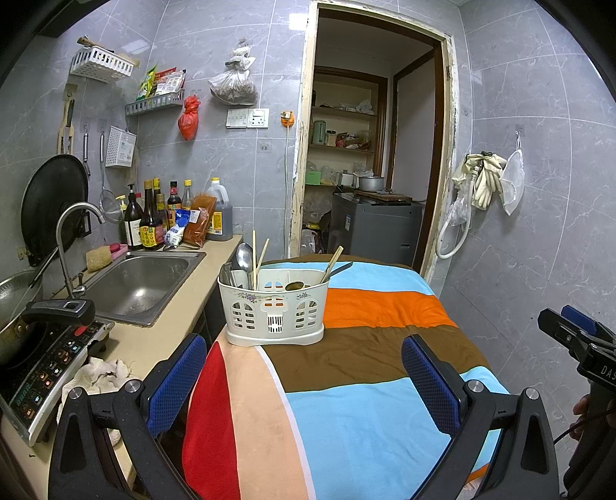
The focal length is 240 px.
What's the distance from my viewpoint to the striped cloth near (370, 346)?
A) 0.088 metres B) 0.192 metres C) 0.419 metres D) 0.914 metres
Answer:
C) 0.419 metres
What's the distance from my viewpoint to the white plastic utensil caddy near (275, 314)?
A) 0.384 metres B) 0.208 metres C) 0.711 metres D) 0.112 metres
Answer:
A) 0.384 metres
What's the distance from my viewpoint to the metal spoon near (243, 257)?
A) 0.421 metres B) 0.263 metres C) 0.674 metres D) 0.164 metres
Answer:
A) 0.421 metres
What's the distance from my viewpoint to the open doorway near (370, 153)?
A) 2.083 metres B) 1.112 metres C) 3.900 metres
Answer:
A) 2.083 metres
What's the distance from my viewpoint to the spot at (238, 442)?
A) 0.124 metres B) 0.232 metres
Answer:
B) 0.232 metres
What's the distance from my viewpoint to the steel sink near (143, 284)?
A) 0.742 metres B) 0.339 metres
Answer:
A) 0.742 metres
